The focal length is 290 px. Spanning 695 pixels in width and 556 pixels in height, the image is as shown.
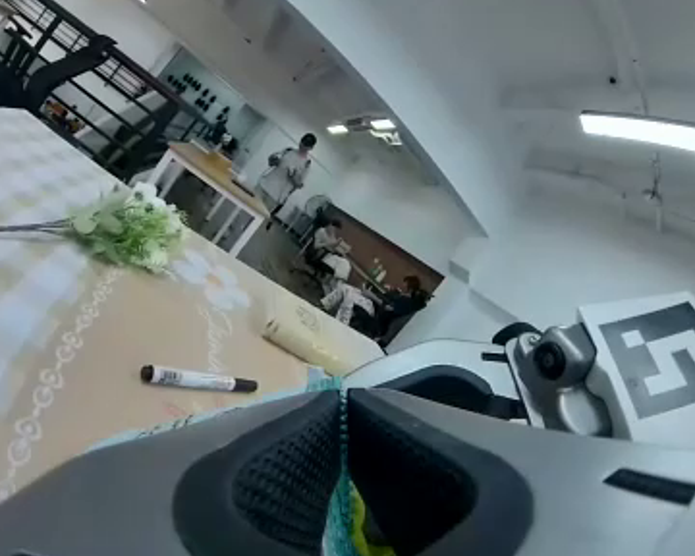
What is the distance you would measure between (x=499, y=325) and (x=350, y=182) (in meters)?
3.642

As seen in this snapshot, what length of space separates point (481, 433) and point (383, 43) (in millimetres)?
3104

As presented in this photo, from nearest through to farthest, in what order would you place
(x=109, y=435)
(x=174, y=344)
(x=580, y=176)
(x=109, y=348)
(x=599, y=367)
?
(x=599, y=367) < (x=109, y=435) < (x=109, y=348) < (x=174, y=344) < (x=580, y=176)

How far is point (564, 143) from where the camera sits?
9.042 ft

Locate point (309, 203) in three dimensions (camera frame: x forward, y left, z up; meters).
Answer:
(5.285, 0.703, 1.387)

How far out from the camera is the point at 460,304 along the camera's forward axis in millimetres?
3677

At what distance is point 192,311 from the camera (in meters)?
0.397

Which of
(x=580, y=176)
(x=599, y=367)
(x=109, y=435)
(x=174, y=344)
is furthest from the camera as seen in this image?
(x=580, y=176)

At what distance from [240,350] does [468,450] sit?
1.307ft

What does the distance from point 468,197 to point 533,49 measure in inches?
70.32

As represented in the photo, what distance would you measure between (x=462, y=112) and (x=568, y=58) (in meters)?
1.233

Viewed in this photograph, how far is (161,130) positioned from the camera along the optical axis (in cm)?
193.5

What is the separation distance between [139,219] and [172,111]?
228.9cm

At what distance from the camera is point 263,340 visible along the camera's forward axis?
0.485 m

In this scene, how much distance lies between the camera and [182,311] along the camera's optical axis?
0.376m

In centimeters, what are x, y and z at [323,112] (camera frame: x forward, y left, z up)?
(484.9, 43.4, 303.5)

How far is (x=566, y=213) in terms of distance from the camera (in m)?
3.160

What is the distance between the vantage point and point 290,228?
17.600 feet

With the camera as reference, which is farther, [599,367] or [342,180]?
[342,180]

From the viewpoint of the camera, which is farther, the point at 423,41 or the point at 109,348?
the point at 423,41

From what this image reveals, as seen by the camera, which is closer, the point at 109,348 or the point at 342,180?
the point at 109,348

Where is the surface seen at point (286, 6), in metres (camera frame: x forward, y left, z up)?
(1.869, 0.512, 2.321)

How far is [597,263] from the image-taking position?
268.3 cm
